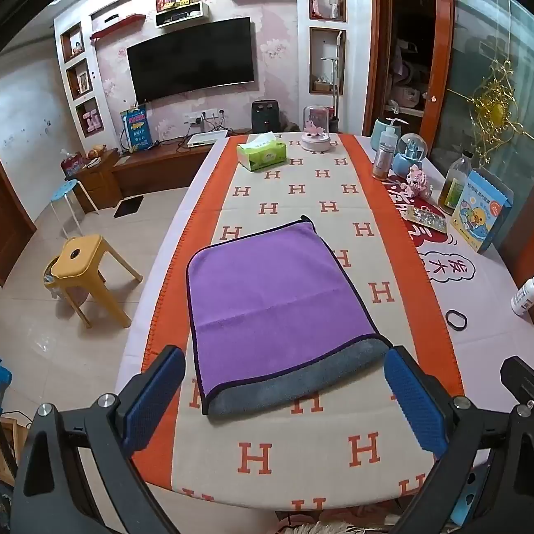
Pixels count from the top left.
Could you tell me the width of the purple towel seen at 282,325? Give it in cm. 29.3 centimetres
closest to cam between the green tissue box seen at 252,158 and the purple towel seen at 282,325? the purple towel
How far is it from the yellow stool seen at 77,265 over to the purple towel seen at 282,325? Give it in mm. 1137 millimetres
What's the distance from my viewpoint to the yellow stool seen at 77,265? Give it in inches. 36.7 inches
